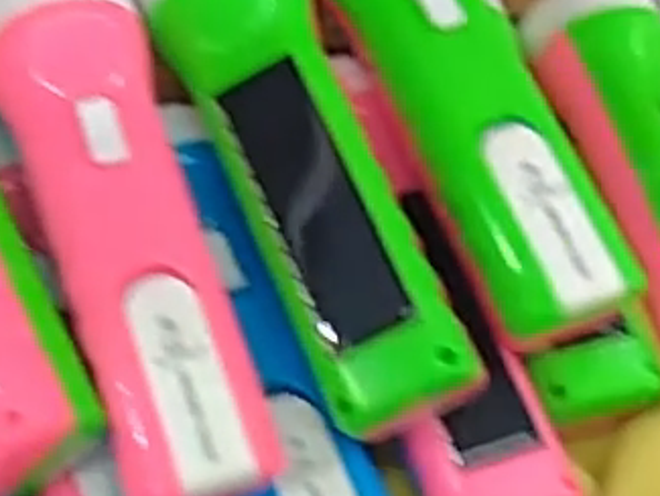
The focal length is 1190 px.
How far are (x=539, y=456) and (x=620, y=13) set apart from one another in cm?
16.6

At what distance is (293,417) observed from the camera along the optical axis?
339 mm

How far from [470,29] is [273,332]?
110mm

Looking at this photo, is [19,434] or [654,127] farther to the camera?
[654,127]

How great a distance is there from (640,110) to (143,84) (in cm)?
17.7

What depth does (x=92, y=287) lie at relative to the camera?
317 millimetres

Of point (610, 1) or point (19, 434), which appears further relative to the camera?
point (610, 1)

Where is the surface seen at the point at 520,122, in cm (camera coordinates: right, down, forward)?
(5.6, -3.7, 35.8)

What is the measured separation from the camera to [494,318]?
1.173 feet

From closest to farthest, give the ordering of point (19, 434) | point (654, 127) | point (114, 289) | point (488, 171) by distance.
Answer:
point (19, 434)
point (114, 289)
point (488, 171)
point (654, 127)

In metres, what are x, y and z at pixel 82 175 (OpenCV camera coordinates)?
(-0.068, -0.020, 0.323)

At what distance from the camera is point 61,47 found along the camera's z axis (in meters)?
0.33

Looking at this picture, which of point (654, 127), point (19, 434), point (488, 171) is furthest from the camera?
point (654, 127)

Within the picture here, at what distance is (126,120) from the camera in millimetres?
334

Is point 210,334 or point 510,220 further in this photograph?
point 510,220

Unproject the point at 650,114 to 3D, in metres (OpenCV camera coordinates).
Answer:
(0.110, -0.046, 0.419)

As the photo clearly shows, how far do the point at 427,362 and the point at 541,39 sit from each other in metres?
0.16

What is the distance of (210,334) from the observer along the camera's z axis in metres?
0.31

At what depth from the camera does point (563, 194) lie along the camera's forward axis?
34.7cm

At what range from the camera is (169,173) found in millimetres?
335

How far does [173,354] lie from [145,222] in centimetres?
4.0

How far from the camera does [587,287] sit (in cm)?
33.7

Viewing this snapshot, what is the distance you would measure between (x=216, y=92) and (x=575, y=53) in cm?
13.9
